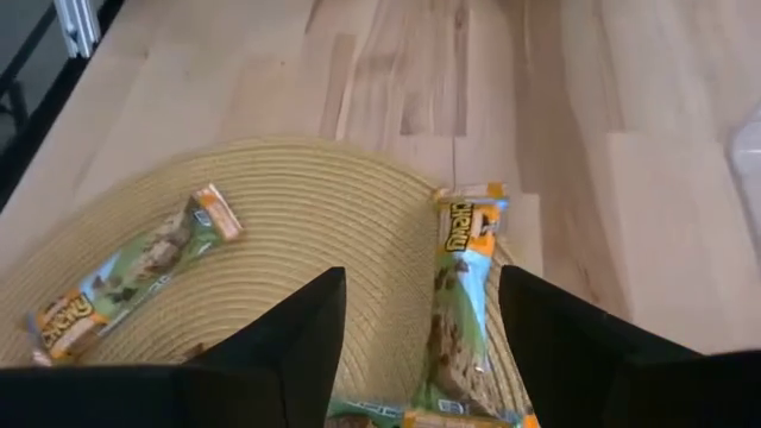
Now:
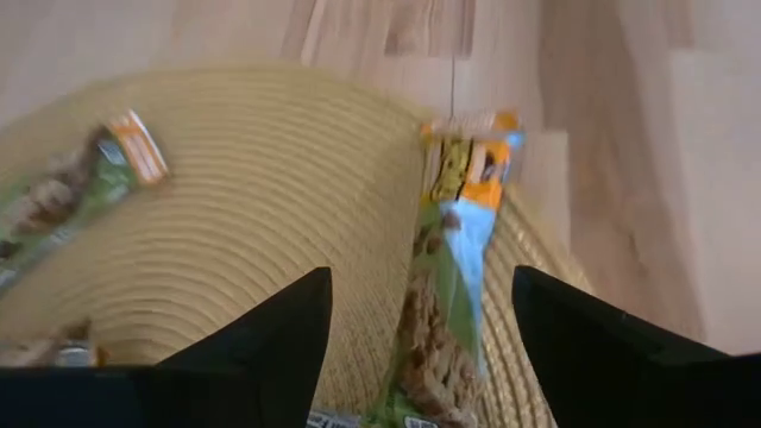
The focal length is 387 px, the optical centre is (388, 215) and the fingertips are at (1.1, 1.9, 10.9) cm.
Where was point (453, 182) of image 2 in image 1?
[461, 237]
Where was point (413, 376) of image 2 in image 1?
[442, 372]
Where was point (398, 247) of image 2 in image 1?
[422, 283]
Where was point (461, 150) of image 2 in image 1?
[465, 214]
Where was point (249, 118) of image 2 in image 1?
[299, 186]
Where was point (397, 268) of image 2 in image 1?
[422, 299]
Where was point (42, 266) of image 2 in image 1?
[147, 306]
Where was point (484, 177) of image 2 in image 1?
[482, 233]
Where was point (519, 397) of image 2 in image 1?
[513, 387]
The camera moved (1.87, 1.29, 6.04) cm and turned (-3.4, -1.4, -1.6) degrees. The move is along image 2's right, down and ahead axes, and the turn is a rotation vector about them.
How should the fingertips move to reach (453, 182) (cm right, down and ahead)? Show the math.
Match in image 1: (461, 237)
Lens distortion: small
Corrected for the turn = (461, 237) rotated by (3.4, 1.4, 1.6) degrees = (470, 216)
Parallax in y = 216 − 182 = 34 px
Pixels from centre = 216 − 215 = 1 px
Depth = (focal length × move down − pixels from centre × move ahead) / parallax = (387 × 1.29 − 1 × 6.04) / 34 = (499.23 − 6.04) / 34 = 493.19 / 34 = 14.5 cm
Right of the camera = (x − centre x) × depth / focal length = (453 − 388) × 14.5 / 387 = 2.4 cm
Down from the camera = (y − centre y) × depth / focal length = (182 − 215) × 14.5 / 387 = -1.2 cm
From the fingertips = (right, down, depth) − fingertips = (2.4, -1.2, 14.5) − (1.1, 1.9, 10.9) = (1.3, -3.1, 3.6) cm
Is that point where the fingertips would close? no
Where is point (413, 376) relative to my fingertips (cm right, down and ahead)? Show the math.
Match in image 1: (442, 372)
Lens distortion: small
Corrected for the turn = (442, 372) rotated by (3.4, 1.4, 1.6) degrees = (446, 348)
Parallax in x = 446 − 413 = 33 px
Pixels from centre = 446 − 388 = 58 px
Depth = (focal length × move right − pixels from centre × move ahead) / parallax = (387 × 1.87 − 58 × 6.04) / 33 = (723.69 − 350.32) / 33 = 373.37 / 33 = 11.3 cm
Right of the camera = (x − centre x) × depth / focal length = (413 − 388) × 11.3 / 387 = 0.7 cm
Down from the camera = (y − centre y) × depth / focal length = (376 − 215) × 11.3 / 387 = 4.7 cm
From the fingertips = (right, down, depth) − fingertips = (0.7, 4.7, 11.3) − (1.1, 1.9, 10.9) = (-0.4, 2.8, 0.4) cm
Is that point where the fingertips would close? no
